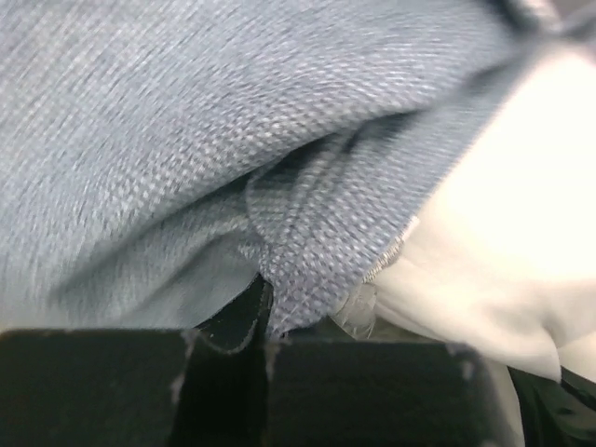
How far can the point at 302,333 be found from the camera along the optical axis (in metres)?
0.080

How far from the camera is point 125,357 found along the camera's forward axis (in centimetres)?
3.3

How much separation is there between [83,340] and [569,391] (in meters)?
0.245

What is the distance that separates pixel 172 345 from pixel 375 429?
1.9 cm

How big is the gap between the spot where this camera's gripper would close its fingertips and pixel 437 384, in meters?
0.120

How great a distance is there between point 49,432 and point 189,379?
0.013 meters

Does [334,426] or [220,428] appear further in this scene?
[220,428]

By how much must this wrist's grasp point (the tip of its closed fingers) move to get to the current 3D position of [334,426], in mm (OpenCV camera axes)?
(9, -1, -120)

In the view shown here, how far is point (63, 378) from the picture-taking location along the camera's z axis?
3.1cm

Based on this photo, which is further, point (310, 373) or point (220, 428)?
point (220, 428)

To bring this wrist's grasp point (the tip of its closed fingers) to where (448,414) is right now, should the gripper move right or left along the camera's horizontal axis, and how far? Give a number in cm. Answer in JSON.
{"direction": "right", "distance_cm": 1.8}

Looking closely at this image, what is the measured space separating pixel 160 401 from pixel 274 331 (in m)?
0.050

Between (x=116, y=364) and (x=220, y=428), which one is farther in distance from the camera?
(x=220, y=428)

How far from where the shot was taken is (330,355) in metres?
0.033

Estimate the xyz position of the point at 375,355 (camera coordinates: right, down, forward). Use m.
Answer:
(0.007, 0.012, 0.033)

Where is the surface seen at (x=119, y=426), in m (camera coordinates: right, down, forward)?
(-0.014, 0.016, 0.029)

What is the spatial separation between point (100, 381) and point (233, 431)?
0.036 m

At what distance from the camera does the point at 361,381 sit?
0.103 feet

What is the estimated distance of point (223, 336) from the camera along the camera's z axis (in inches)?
2.96

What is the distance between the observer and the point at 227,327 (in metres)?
0.081

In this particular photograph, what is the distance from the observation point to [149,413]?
0.030 m

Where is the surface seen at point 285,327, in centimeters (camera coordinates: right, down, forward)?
(-0.3, 2.3, 8.4)

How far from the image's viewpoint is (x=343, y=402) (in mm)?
30
